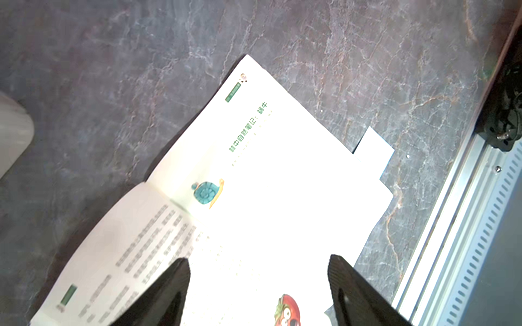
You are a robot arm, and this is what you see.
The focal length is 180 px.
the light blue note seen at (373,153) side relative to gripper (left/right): right
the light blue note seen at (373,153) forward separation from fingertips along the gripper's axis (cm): 17
